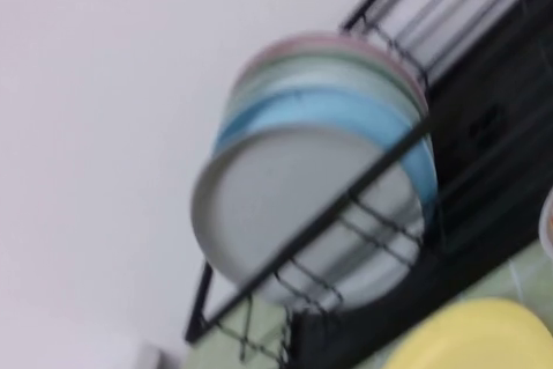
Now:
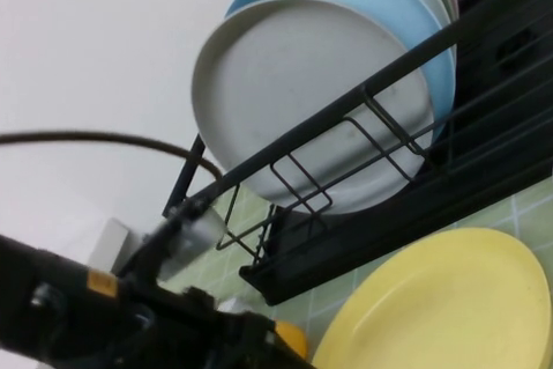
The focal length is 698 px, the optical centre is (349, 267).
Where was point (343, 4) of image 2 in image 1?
[316, 119]
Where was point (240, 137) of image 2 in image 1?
[244, 252]
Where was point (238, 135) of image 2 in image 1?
[241, 251]
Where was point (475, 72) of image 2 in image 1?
[453, 151]
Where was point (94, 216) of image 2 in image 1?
[122, 347]
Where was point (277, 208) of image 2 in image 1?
[293, 312]
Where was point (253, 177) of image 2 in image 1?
[261, 286]
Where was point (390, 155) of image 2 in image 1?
[386, 245]
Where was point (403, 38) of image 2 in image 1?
[377, 138]
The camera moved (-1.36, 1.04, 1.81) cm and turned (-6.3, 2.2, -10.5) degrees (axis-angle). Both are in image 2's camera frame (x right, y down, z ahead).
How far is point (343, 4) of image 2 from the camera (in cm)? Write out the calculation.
Match in image 1: (316, 119)
Lens distortion: small
Without the rotation = (316, 119) rotated by (6.3, -2.2, 10.5) degrees = (323, 30)
Disparity in y = 30 - 4 = 26 px
Pixels from centre = 30 - 267 = -237 px
Depth = (focal length · move down - pixels from centre · move ahead) / disparity = (698 · 1.04 - (-237) · 1.81) / 26 = (725.92 - (-428.97)) / 26 = 1154.89 / 26 = 44.4 cm
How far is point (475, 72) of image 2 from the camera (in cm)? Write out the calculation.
Match in image 1: (453, 151)
Lens distortion: small
Without the rotation = (453, 151) rotated by (6.3, -2.2, 10.5) degrees = (455, 91)
Disparity in x = 455 - 475 = -20 px
Pixels from centre = 455 - 349 = 106 px
Depth = (focal length · move right - pixels from centre · move ahead) / disparity = (698 · (-1.36) - 106 · 1.81) / (-20) = (-949.28 - 191.86) / (-20) = -1141.14 / (-20) = 57.1 cm
